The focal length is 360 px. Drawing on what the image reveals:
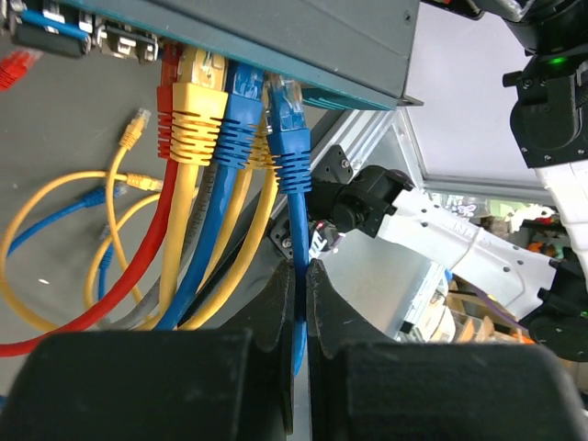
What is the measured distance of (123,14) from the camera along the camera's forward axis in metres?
0.07

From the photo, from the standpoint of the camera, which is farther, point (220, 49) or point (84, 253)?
point (84, 253)

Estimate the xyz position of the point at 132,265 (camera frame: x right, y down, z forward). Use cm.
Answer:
(-5.7, 1.5, 12.3)

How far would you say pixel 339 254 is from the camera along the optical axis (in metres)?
0.65

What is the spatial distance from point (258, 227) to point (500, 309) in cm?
39.7

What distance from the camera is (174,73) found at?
106 millimetres

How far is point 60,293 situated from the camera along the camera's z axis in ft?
1.11

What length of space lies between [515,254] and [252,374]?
1.521ft

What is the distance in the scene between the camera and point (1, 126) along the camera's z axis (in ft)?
0.95

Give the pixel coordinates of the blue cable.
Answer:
(297, 211)

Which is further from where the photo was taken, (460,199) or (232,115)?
(460,199)

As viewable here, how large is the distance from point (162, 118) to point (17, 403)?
9.5 centimetres

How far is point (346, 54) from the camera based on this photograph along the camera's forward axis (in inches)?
4.86

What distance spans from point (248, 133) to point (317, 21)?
4.1cm

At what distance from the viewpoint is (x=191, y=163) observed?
0.354 feet

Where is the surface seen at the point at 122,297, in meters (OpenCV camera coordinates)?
(-0.063, 0.027, 0.129)

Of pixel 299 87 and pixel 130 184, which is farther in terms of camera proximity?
pixel 130 184

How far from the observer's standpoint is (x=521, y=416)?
0.096ft
